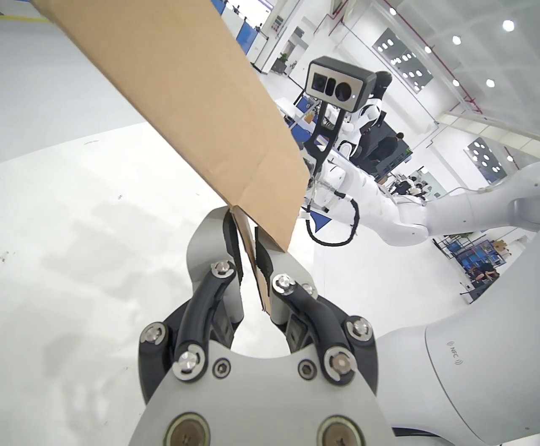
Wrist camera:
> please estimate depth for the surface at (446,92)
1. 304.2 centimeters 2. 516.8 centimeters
2
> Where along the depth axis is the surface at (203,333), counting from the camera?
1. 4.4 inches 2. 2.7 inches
2
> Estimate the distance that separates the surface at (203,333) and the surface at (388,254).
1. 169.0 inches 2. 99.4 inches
1
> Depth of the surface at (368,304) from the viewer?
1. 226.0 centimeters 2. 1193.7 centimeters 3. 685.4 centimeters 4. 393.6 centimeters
1
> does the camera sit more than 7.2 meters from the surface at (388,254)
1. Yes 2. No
2
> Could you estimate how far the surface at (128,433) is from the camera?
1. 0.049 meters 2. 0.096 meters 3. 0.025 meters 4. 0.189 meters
4
